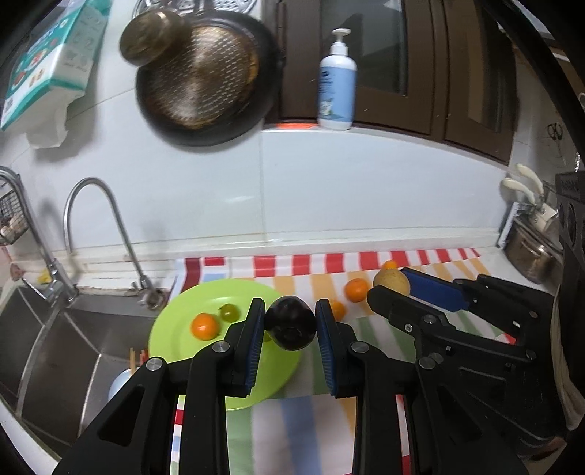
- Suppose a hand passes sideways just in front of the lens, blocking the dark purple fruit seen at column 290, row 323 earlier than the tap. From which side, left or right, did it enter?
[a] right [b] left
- a
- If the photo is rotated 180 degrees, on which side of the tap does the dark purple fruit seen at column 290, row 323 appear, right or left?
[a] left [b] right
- a
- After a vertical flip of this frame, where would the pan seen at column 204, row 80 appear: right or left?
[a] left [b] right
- a
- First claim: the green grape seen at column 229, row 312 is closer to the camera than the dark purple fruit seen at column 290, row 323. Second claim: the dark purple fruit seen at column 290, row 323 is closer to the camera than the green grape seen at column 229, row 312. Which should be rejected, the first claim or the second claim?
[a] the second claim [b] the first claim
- b
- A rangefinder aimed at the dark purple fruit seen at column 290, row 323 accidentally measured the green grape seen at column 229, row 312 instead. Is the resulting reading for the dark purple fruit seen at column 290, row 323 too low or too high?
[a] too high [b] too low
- a
